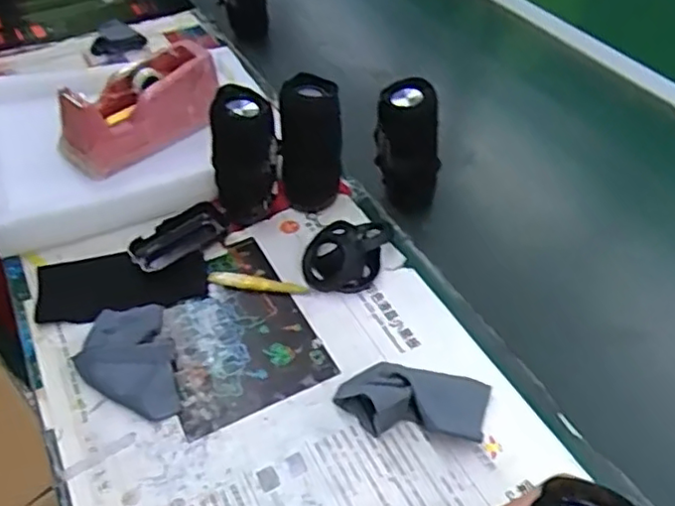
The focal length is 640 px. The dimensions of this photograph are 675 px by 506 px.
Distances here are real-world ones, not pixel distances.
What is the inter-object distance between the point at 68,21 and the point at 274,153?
796 mm

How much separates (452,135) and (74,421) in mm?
1130

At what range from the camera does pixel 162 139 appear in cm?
82.5

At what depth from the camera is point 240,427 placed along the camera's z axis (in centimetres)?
55.7

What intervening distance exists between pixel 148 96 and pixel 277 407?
1.358 feet

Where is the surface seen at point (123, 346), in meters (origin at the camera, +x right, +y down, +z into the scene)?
(-0.200, 0.088, 0.605)

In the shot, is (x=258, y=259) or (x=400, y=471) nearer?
(x=400, y=471)

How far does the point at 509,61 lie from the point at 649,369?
0.855 metres

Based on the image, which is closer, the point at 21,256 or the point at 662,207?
the point at 21,256

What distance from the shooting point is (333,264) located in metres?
0.663

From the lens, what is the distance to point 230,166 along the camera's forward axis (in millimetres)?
682

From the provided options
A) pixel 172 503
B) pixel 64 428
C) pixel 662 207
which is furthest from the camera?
pixel 662 207

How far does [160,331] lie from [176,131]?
31.2 centimetres

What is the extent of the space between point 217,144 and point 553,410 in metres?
0.422

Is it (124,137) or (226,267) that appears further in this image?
(124,137)

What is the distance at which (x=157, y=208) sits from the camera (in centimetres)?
75.5

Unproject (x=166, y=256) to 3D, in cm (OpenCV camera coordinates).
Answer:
(-18.6, 0.4, 70.3)

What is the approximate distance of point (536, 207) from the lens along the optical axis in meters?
0.871

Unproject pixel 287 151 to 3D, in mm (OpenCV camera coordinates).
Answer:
(-57, -116, 726)

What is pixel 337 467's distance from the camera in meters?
0.523

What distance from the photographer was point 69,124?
77.2 centimetres

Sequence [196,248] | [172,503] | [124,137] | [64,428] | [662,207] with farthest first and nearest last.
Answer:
[662,207] → [124,137] → [196,248] → [64,428] → [172,503]

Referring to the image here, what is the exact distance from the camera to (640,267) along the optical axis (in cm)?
88.2
